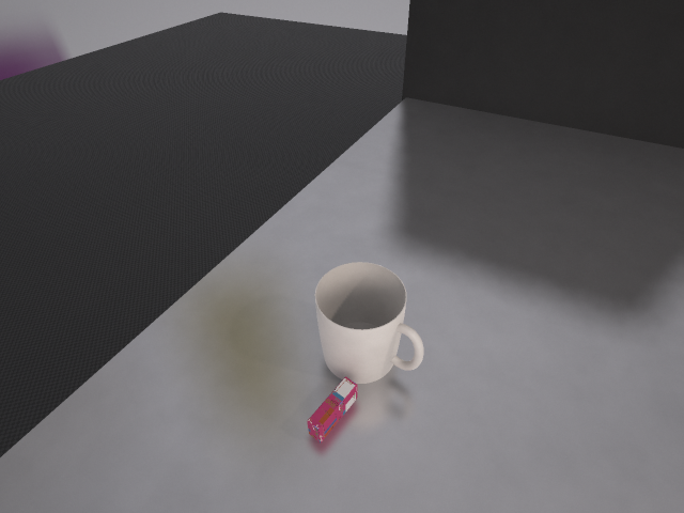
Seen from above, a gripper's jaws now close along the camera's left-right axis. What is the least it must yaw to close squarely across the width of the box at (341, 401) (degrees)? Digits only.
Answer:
39
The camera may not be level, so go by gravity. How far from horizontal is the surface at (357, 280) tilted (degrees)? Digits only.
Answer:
89
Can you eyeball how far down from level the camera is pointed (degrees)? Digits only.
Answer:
42
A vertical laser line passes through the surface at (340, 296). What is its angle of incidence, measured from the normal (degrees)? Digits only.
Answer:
88
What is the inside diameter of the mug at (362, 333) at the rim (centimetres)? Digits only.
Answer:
9.6
